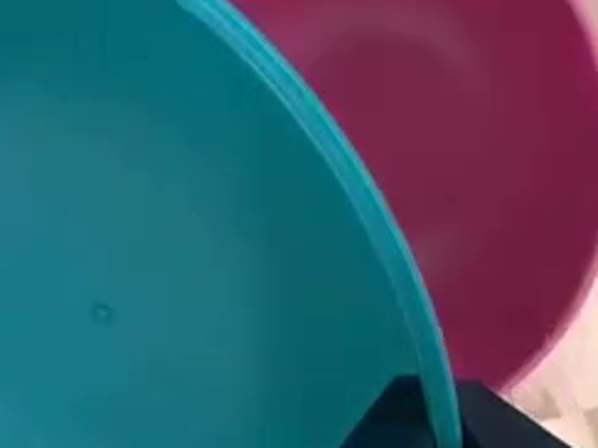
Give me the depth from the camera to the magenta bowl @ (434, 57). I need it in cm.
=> 24.6
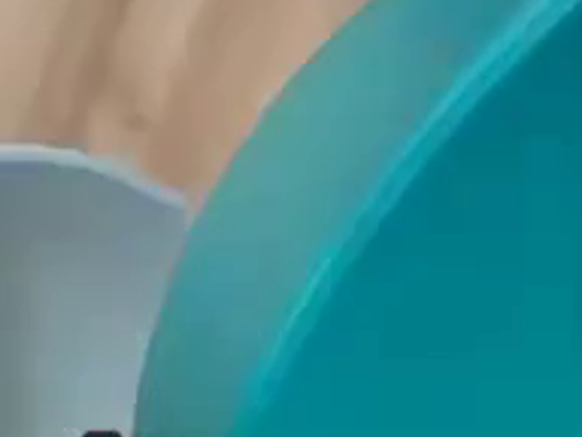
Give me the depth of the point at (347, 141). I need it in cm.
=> 8.7
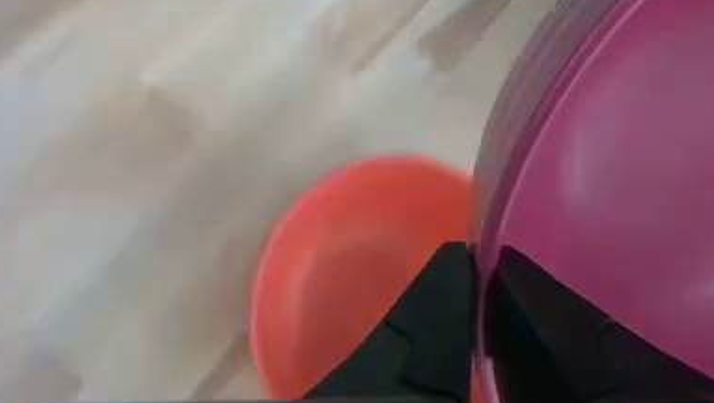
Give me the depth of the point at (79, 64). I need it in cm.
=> 32.0
